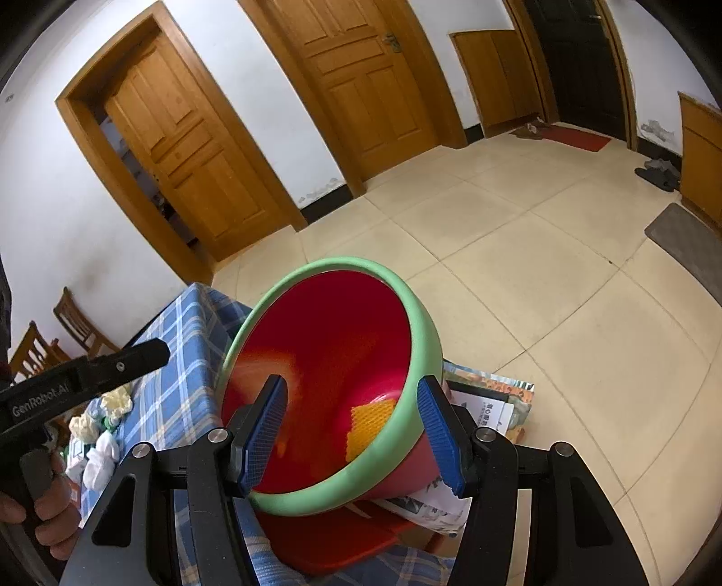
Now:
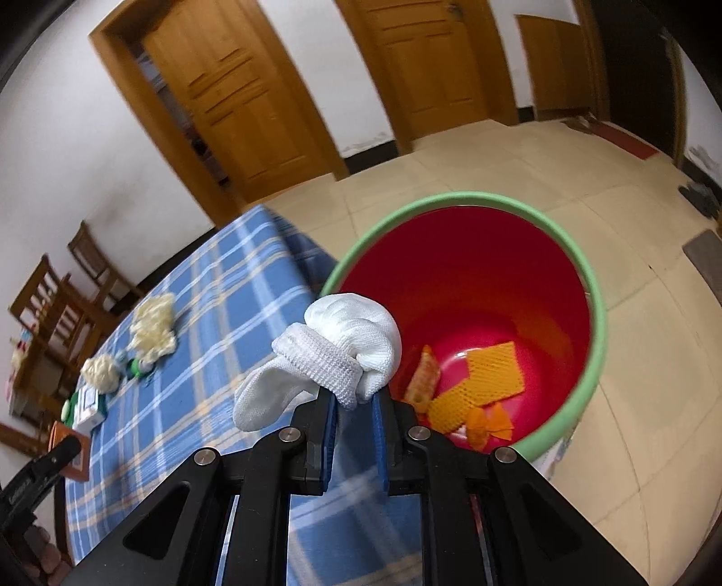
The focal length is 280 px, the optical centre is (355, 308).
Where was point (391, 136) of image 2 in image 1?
[343, 181]
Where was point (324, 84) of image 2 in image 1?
[272, 138]
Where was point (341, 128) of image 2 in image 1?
[293, 180]
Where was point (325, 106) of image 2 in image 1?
[275, 160]
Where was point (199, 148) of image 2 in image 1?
[166, 211]
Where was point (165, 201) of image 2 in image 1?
[139, 266]
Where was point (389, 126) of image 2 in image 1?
[339, 171]
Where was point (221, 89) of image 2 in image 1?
[180, 152]
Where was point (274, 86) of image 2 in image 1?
[228, 145]
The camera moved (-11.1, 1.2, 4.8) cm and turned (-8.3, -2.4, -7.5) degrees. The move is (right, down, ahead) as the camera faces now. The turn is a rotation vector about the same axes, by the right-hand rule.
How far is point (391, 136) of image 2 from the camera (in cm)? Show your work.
Match in image 1: (343, 181)
Lens distortion: too large to triangulate
Estimated depth ≈ 148.8 cm
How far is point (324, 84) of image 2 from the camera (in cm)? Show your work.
Match in image 1: (272, 138)
Lens distortion: too large to triangulate
Estimated depth ≈ 117.5 cm
